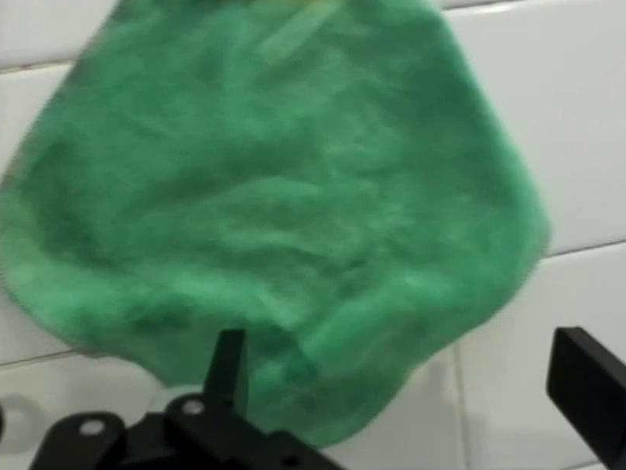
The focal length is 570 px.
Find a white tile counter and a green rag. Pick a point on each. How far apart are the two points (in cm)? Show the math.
White tile counter: pixel (570, 112), depth ≈ 25.1 cm
Green rag: pixel (276, 213), depth ≈ 24.1 cm
Offset across the image ≈ 13.8 cm
Depth offset = 25.1 − 24.1 = 1.0 cm
Straight-line distance = √(offset across the image² + depth offset²) = √(13.8² + 1.0²) = 13.8 cm
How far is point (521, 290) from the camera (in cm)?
26.3
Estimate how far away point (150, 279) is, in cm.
23.5
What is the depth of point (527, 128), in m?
0.25
